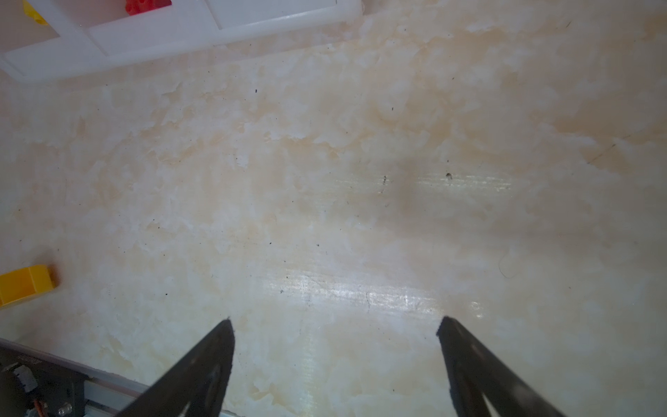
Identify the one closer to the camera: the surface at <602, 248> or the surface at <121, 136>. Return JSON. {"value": "surface at <602, 248>"}
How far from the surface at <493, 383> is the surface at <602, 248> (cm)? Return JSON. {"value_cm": 15.1}
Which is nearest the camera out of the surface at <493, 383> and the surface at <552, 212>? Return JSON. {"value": "surface at <493, 383>"}
